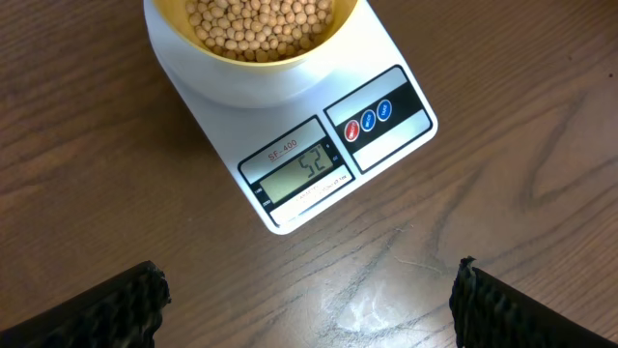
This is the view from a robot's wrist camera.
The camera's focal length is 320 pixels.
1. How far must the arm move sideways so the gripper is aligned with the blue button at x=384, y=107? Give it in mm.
Right: 54 millimeters
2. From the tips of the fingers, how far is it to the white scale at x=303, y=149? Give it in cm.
13.8 centimeters
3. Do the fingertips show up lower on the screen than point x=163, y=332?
No
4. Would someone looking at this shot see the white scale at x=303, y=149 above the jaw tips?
Yes
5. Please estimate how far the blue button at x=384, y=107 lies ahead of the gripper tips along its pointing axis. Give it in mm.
157 millimeters
